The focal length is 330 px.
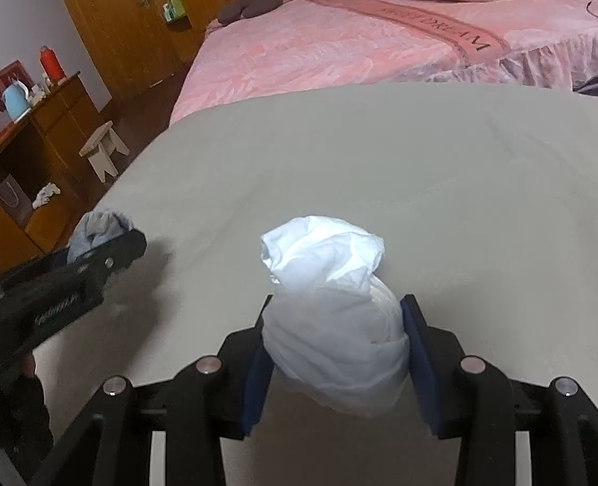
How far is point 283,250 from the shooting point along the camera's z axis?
11.6 centimetres

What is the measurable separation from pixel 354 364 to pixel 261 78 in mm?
622

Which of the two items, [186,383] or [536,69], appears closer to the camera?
[186,383]

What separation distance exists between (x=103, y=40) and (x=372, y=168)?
3.841m

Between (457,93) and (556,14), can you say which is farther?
(556,14)

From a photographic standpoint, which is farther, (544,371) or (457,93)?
(457,93)

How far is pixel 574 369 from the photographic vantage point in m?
0.097

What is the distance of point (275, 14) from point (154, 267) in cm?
134.3

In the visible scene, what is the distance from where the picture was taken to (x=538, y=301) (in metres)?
0.124

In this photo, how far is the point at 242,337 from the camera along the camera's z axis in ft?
0.314

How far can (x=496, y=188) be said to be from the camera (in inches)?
6.78

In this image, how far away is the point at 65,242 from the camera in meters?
1.321

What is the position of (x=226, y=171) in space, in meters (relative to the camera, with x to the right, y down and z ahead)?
(-0.066, -0.063, 0.281)

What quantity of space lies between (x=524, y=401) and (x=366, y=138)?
0.220 meters

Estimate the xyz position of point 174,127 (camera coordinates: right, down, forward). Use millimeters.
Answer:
(-173, -152, 400)

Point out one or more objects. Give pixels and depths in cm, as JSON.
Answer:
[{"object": "crumpled white bag", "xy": [331, 302], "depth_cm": 9.3}, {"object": "sock", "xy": [98, 225], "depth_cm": 18.0}]

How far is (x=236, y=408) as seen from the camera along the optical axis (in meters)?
0.068

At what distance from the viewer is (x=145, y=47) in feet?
8.974
